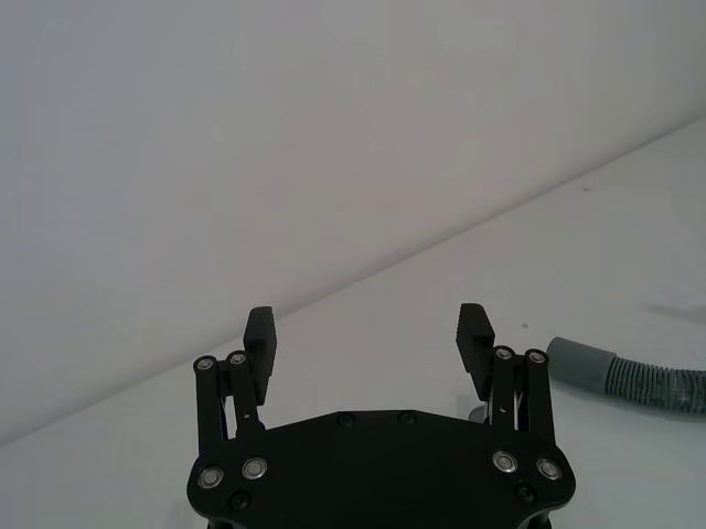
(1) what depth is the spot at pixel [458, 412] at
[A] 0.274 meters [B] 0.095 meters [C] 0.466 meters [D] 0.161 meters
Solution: A
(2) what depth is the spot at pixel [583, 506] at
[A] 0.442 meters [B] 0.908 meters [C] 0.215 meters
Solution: C
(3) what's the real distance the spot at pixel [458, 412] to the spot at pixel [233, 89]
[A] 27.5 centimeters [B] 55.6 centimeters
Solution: A
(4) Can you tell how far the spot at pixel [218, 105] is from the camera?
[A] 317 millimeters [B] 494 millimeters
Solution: A
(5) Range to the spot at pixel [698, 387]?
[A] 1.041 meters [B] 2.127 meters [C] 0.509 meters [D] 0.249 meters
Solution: D
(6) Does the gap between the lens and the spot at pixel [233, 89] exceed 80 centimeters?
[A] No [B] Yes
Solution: A
